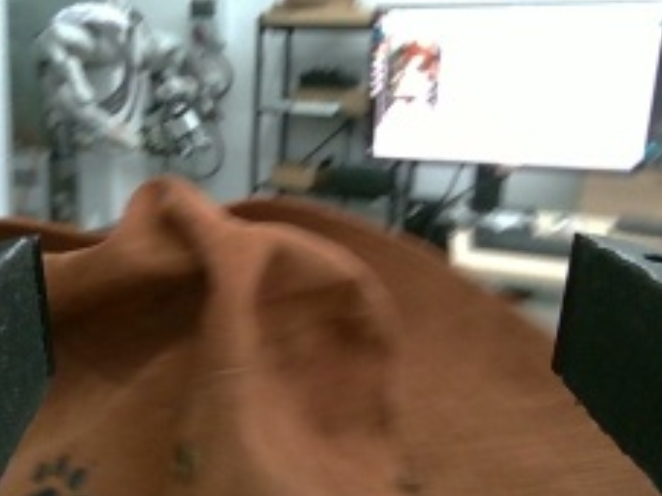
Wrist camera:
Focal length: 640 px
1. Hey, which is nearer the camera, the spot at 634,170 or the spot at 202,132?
The spot at 634,170
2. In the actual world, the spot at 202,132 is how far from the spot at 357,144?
82 cm
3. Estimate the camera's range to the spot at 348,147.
339 cm
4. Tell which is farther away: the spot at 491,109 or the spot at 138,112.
The spot at 138,112
